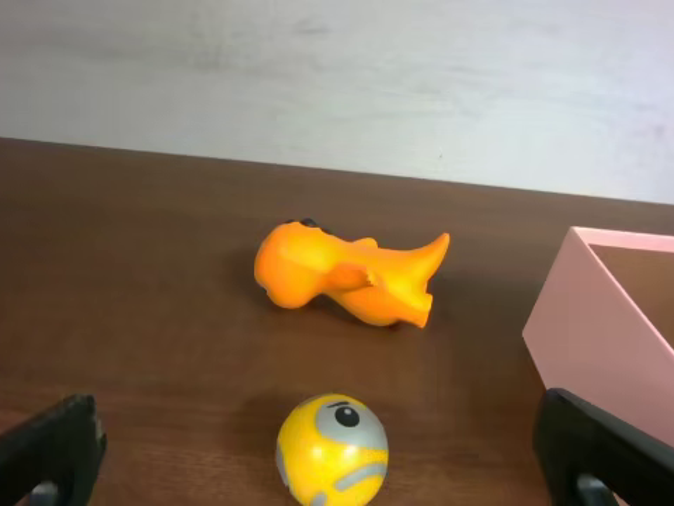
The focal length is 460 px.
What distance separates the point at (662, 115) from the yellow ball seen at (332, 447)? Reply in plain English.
It comes to 60.8 cm.
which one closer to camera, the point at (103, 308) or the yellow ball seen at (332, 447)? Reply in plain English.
It looks like the yellow ball seen at (332, 447) is nearer.
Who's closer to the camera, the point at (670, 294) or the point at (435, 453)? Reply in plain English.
The point at (435, 453) sits closer.
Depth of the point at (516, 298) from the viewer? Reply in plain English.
It's 41.5 cm away.
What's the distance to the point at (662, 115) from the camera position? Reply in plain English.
The point at (662, 115) sits about 57.9 cm away.
